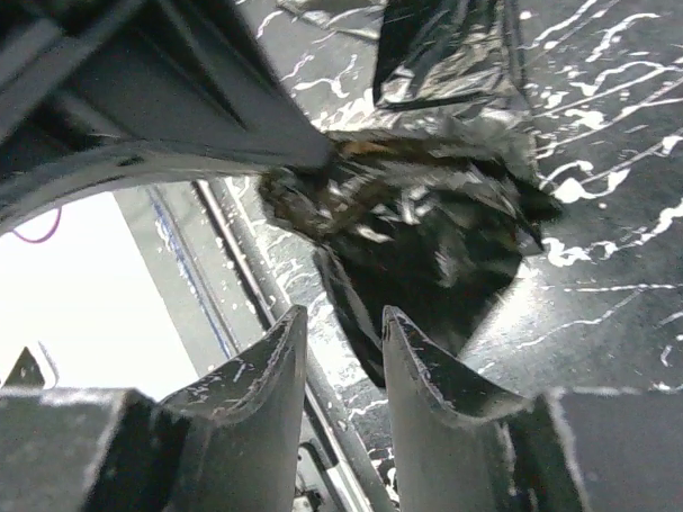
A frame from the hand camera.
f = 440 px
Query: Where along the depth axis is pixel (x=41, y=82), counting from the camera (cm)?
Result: 8.7
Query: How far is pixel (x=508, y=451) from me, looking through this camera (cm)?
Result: 4.1
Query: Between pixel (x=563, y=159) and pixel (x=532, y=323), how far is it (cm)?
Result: 11.7
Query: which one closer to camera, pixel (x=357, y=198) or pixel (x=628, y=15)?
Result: pixel (x=357, y=198)
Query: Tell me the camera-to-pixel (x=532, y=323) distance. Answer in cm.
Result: 31.5
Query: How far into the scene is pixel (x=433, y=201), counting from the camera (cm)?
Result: 16.1
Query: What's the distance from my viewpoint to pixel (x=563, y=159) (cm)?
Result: 29.2
